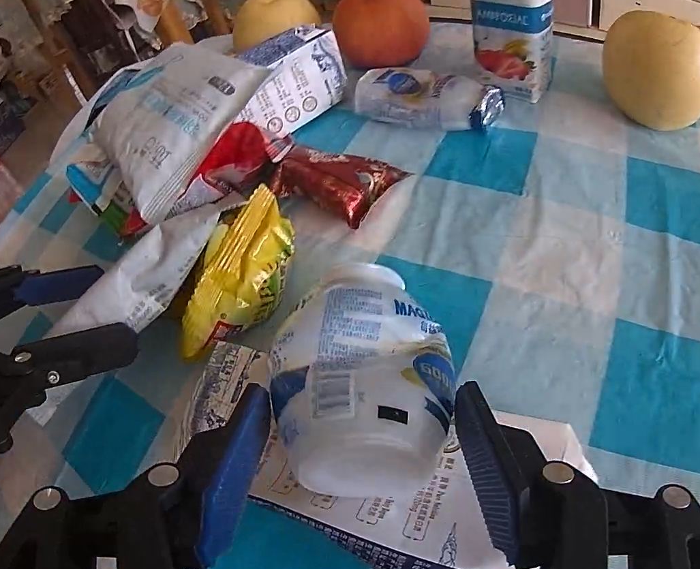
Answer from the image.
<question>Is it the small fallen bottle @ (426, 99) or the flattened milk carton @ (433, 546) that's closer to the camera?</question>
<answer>The flattened milk carton is nearer the lens.</answer>
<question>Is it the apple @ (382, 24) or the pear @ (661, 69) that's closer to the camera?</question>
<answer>The pear is nearer the lens.</answer>
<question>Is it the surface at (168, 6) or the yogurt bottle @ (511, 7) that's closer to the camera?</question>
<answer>The yogurt bottle @ (511, 7) is nearer the lens.</answer>
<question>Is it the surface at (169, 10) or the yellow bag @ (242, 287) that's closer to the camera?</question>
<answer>The yellow bag @ (242, 287) is nearer the lens.</answer>
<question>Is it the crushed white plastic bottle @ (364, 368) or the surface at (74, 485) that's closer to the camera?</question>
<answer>The crushed white plastic bottle @ (364, 368) is nearer the lens.</answer>
